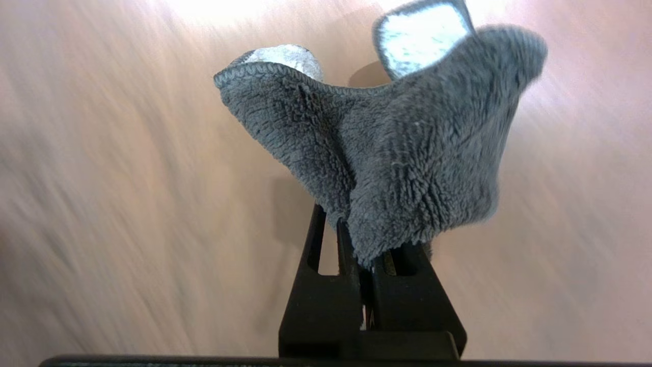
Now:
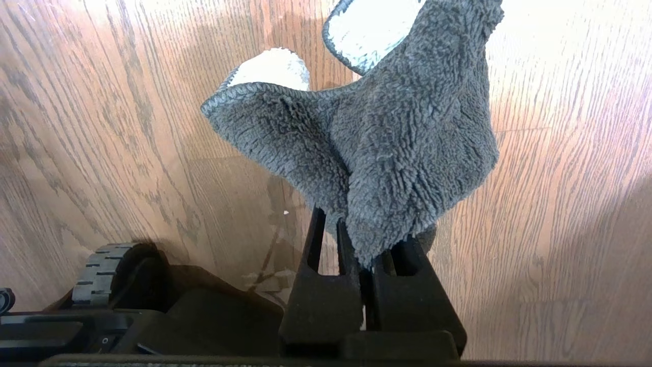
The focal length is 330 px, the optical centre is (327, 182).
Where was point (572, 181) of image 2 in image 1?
out of view
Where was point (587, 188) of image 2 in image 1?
out of view
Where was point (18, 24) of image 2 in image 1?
[70, 194]
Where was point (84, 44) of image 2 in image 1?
[134, 220]
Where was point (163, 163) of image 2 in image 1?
[198, 340]
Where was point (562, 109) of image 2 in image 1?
out of view
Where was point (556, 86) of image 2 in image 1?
out of view
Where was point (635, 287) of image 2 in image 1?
out of view
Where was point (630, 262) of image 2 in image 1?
out of view
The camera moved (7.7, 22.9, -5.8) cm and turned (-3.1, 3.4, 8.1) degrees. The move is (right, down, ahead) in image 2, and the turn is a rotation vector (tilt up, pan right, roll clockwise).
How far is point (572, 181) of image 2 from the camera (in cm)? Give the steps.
Same point in image 1: out of view, so can't triangulate
Estimated depth ≈ 48.4 cm
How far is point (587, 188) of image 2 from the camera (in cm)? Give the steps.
Same point in image 1: out of view, so can't triangulate
Estimated depth ≈ 49.0 cm
